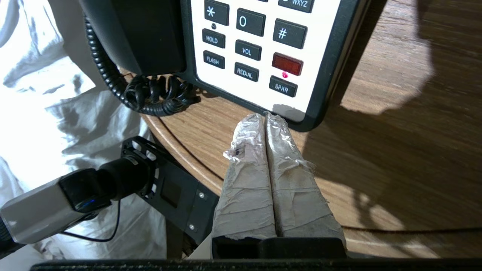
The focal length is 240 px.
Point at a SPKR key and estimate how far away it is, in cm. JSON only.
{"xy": [282, 86], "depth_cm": 11.8}
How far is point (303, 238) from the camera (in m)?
0.064
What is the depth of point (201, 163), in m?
0.240
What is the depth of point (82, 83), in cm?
48.9
